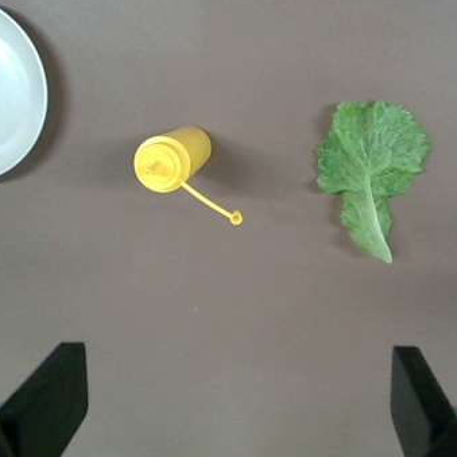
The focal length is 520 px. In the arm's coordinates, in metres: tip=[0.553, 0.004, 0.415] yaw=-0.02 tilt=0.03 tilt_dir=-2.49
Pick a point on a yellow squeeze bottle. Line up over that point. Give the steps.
Yellow squeeze bottle: at (169, 158)
Going straight down, the gripper lands at: (274, 171)
Gap right in the picture ≈ -0.082 m
Gap up in the picture ≈ 0.033 m
Picture right, in the arm's axes = (cos(yaw), sin(yaw)) = (cos(-0.02), sin(-0.02)) = (1.000, -0.020)
Picture up, in the arm's axes = (-sin(yaw), cos(yaw)) = (0.020, 1.000)
Move = gap right × picture right + gap up × picture up = -0.082 × (1.000, -0.020) + 0.033 × (0.020, 1.000) = (-0.081, 0.035) m
Target = tip + move = (0.553, 0.004) + (-0.081, 0.035) = (0.472, 0.039) m
Length of the move = √((-0.081)² + 0.035²) = 0.088 m
Lined up to begin with (within 0.02 m)? 0.088 ≥ 0.02, so no
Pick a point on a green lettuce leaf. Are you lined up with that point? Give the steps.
Green lettuce leaf: at (375, 146)
Going straight down, the gripper lands at: (274, 171)
Gap right in the picture ≈ 0.108 m
Gap up in the picture ≈ 0.028 m
Picture right, in the arm's axes = (cos(yaw), sin(yaw)) = (cos(-0.02), sin(-0.02)) = (1.000, -0.020)
Picture up, in the arm's axes = (-sin(yaw), cos(yaw)) = (0.020, 1.000)
Move = gap right × picture right + gap up × picture up = 0.108 × (1.000, -0.020) + 0.028 × (0.020, 1.000) = (0.109, 0.026) m
Target = tip + move = (0.553, 0.004) + (0.109, 0.026) = (0.662, 0.030) m
Length of the move = √(0.109² + 0.026²) = 0.112 m
Lined up (within 0.02 m)? 0.112 ≥ 0.02, so no
